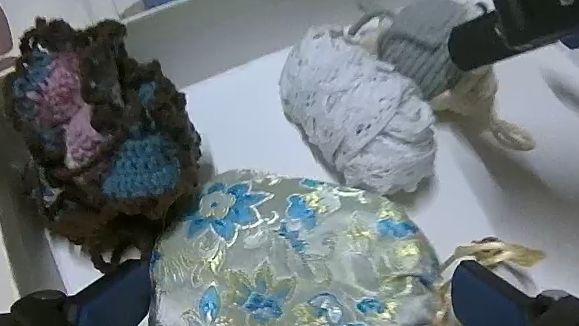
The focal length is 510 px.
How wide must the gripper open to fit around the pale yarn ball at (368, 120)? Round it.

2 inches

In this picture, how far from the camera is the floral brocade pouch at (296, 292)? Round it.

6 inches

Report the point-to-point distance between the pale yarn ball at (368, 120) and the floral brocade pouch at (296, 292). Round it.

3 inches

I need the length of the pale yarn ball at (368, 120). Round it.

3 inches

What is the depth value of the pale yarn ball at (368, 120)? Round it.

8 inches

